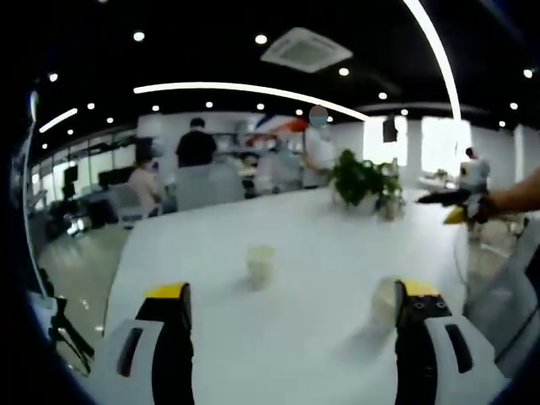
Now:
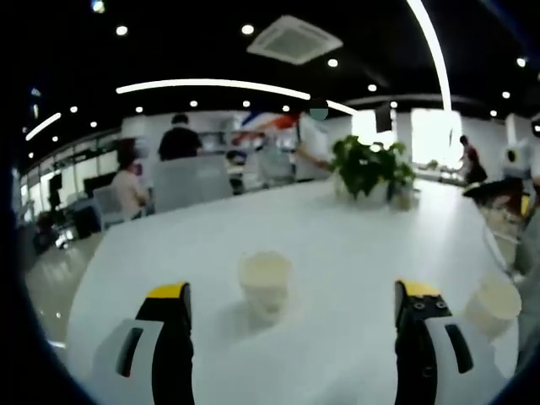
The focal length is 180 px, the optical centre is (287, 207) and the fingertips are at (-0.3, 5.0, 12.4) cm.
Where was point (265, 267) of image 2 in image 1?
[262, 255]
